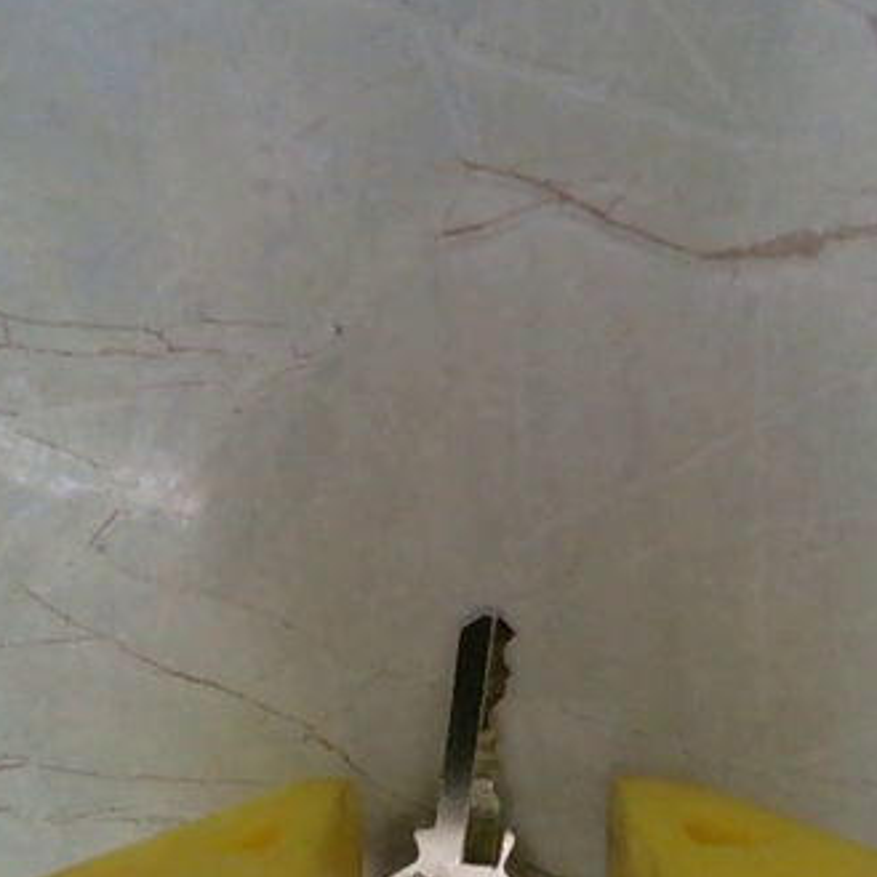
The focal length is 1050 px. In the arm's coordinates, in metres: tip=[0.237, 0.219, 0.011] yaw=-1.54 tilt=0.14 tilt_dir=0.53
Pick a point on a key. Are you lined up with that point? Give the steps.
Key: at (467, 729)
Going straight down, the gripper lands at: (481, 833)
Error right in the picture ≈ -0.001 m
Error up in the picture ≈ 0.010 m
Picture right, in the arm's axes = (cos(yaw), sin(yaw)) = (cos(-1.54), sin(-1.54)) = (0.031, -1.000)
Picture up, in the arm's axes = (-sin(yaw), cos(yaw)) = (1.000, 0.031)
Move = error right · picture right + error up · picture up = -0.001 · (0.031, -1.000) + 0.010 · (1.000, 0.031) = (0.010, 0.001) m
Target = tip + move = (0.237, 0.219) + (0.010, 0.001) = (0.247, 0.220) m
Length of the move = √(0.010² + 0.001²) = 0.010 m
Lined up (within 0.02 m)? 0.010 < 0.02, so yes
